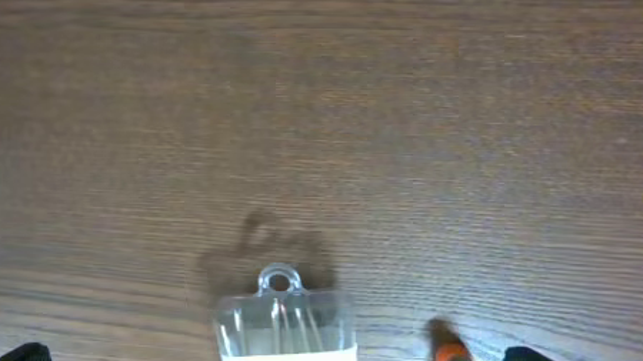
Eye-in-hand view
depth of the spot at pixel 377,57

about 0.239 metres

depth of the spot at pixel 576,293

about 0.255 metres

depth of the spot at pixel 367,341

about 0.256 metres

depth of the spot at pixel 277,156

about 0.243 metres

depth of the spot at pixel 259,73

about 0.238 metres

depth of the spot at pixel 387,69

about 0.239 metres

